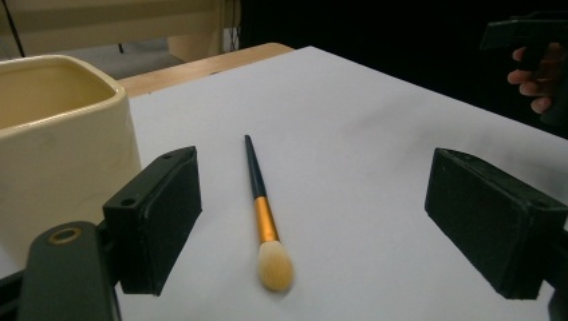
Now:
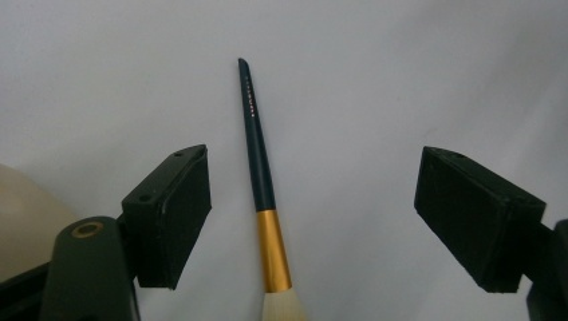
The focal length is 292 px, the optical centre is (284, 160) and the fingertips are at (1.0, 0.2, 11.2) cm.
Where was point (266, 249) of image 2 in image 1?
[259, 218]
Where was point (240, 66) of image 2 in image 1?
[245, 136]
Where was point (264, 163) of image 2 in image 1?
[257, 171]
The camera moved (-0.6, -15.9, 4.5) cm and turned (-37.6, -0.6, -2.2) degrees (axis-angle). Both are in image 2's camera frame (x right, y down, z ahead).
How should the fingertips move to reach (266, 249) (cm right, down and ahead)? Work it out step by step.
Match in image 1: (259, 218)
Lens distortion: small
Corrected for the turn = (259, 218) rotated by (37.6, 0.6, 2.2) degrees = (262, 14)
Parallax in y = 14 - 249 = -235 px
Pixels from centre = 14 - 160 = -146 px
Depth = (focal length * move down - pixels from centre * move ahead) / parallax = (292 * (-15.9) - (-146) * 4.5) / (-235) = (-4642.8 - (-657)) / (-235) = -3985.8 / (-235) = 17.0 cm
Right of the camera = (x - centre x) * depth / focal length = (266 - 284) * 17.0 / 292 = -1.0 cm
Down from the camera = (y - centre y) * depth / focal length = (249 - 160) * 17.0 / 292 = 5.2 cm
Offset = (right, down, depth) - fingertips = (-1.0, 5.2, 17.0) - (1.0, 0.2, 11.2) = (-2.0, 5.0, 5.8) cm
Would closing now pinch that exact spot? no
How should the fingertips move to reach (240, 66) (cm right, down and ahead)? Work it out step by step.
Match in image 1: (245, 136)
Lens distortion: small
Corrected for the turn = (245, 136) rotated by (37.6, 0.6, 2.2) degrees = (241, -108)
Parallax in y = -108 - 66 = -174 px
Pixels from centre = -108 - 160 = -268 px
Depth = (focal length * move down - pixels from centre * move ahead) / parallax = (292 * (-15.9) - (-268) * 4.5) / (-174) = (-4642.8 - (-1206)) / (-174) = -3436.8 / (-174) = 19.8 cm
Right of the camera = (x - centre x) * depth / focal length = (240 - 284) * 19.8 / 292 = -3.0 cm
Down from the camera = (y - centre y) * depth / focal length = (66 - 160) * 19.8 / 292 = -6.4 cm
Offset = (right, down, depth) - fingertips = (-3.0, -6.4, 19.8) - (1.0, 0.2, 11.2) = (-4.0, -6.6, 8.6) cm
Would closing now pinch that exact spot? no
